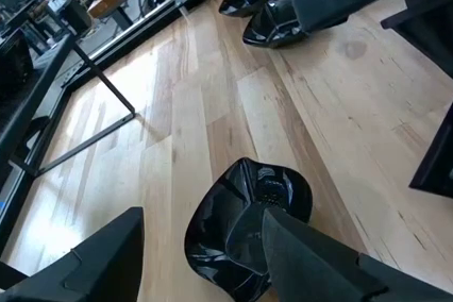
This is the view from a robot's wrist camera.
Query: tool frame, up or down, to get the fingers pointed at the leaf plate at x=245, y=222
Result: Down.
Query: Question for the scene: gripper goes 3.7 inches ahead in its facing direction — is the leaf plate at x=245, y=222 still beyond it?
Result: Yes.
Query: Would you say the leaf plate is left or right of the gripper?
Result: right
